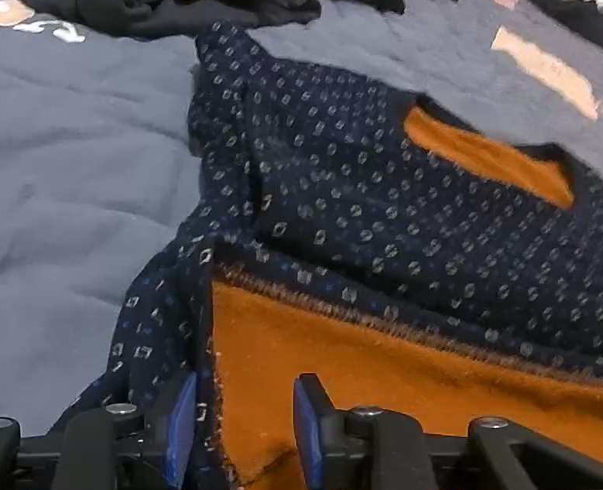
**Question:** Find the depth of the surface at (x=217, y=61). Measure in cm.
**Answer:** 31.9 centimeters

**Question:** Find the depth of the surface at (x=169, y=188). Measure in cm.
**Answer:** 27.1 centimeters

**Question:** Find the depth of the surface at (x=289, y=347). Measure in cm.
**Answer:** 20.6 centimeters

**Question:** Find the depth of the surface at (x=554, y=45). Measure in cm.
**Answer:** 98.6 centimeters

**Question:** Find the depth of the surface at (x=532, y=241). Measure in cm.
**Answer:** 29.7 centimeters

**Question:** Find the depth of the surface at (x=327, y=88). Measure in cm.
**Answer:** 39.2 centimeters

